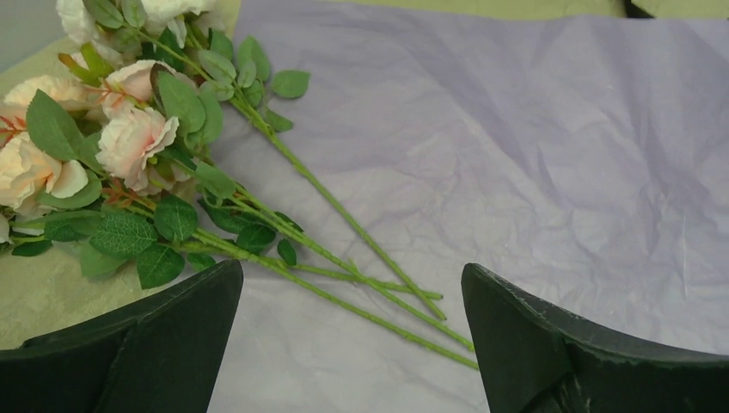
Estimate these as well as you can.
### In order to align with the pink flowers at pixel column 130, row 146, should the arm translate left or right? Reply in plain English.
To bring the tool in line with the pink flowers at pixel column 130, row 146, nudge it left.

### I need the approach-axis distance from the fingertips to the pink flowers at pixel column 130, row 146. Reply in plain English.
Ignoring sideways offset, the pink flowers at pixel column 130, row 146 is ahead of the fingertips along the tool axis by 138 millimetres.

